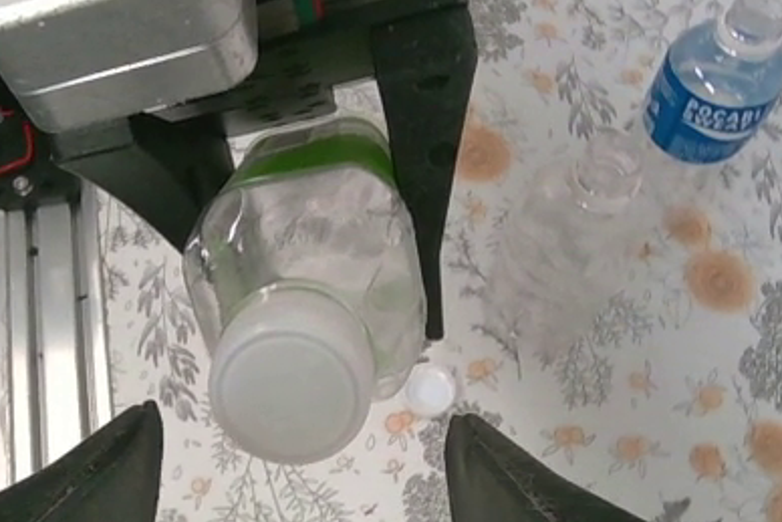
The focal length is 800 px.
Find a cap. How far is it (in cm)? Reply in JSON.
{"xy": [293, 375], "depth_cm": 14.5}
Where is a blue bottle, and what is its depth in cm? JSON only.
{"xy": [722, 77], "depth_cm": 39.5}
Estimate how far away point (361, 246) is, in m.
0.181
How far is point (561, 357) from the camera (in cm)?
47.3
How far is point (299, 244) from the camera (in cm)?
18.1
